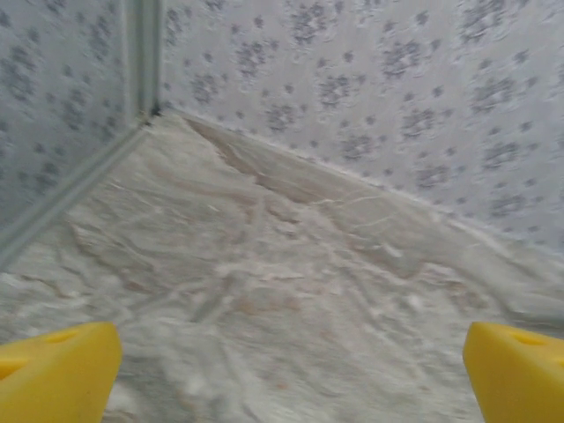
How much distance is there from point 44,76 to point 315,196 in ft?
1.046

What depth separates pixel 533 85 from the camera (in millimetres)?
389

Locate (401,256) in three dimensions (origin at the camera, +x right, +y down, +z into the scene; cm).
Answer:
(13.8, 5.4, 41.4)

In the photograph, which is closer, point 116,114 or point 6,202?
point 6,202

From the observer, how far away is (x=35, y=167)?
36.6cm

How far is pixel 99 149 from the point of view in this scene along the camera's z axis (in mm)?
452

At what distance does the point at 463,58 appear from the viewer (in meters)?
0.388

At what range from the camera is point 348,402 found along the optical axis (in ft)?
0.923

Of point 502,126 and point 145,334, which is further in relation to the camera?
point 502,126

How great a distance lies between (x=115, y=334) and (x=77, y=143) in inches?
15.95

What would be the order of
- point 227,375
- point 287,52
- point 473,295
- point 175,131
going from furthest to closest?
point 175,131 > point 287,52 > point 473,295 > point 227,375

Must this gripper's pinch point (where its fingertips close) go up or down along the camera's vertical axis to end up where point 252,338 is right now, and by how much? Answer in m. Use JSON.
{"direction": "down", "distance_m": 0.074}

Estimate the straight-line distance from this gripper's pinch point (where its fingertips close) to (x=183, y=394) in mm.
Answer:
205

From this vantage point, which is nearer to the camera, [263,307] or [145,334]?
[145,334]

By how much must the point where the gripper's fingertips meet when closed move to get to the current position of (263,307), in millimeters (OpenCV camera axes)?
(-22, 54, 227)

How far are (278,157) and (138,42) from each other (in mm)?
233

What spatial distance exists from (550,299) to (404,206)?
0.696ft

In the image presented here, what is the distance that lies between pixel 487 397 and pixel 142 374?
0.244 m

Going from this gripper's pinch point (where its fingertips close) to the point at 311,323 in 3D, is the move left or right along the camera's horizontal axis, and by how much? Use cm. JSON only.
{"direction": "right", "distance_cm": 2.2}

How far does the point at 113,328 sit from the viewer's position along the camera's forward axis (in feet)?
0.302

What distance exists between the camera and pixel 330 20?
15.65 inches

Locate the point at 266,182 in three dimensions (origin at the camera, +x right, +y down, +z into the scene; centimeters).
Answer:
(-2.5, -3.7, 44.1)

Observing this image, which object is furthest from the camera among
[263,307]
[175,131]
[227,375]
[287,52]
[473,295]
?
[175,131]

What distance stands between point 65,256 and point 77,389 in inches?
10.63

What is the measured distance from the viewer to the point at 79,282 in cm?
29.0

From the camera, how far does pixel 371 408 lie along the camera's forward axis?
283mm

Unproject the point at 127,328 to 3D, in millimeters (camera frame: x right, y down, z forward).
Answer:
(-127, 93, 275)
